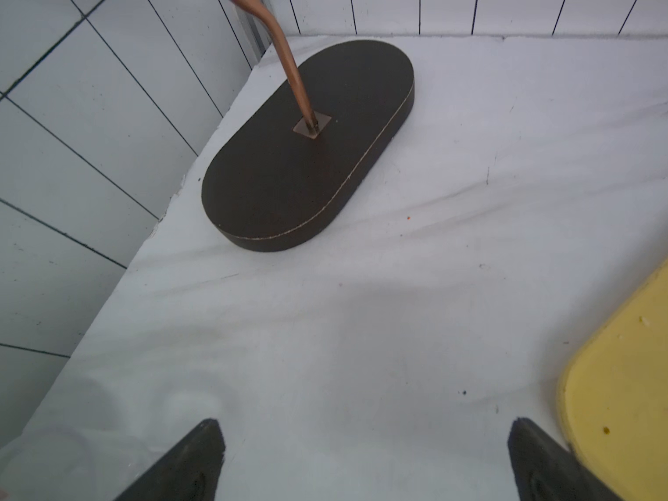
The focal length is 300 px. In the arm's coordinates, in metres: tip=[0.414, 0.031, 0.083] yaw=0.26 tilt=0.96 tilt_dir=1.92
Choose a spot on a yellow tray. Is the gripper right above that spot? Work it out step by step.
Yellow tray: pixel (661, 391)
Going straight down, the gripper lands at: (372, 431)
Offset right in the picture ≈ 0.138 m
Offset up in the picture ≈ 0.015 m
Picture right, in the arm's axes = (cos(yaw), sin(yaw)) = (cos(0.26), sin(0.26)) = (0.966, 0.257)
Picture up, in the arm's axes = (-sin(yaw), cos(yaw)) = (-0.257, 0.966)
Move = offset right × picture right + offset up × picture up = 0.138 × (0.966, 0.257) + 0.015 × (-0.257, 0.966) = (0.129, 0.050) m
Goal = tip + move = (0.414, 0.031) + (0.129, 0.050) = (0.543, 0.081) m
Distance to move = √(0.129² + 0.050²) = 0.138 m
Lined up (within 0.02 m)? 0.138 ≥ 0.02, so no
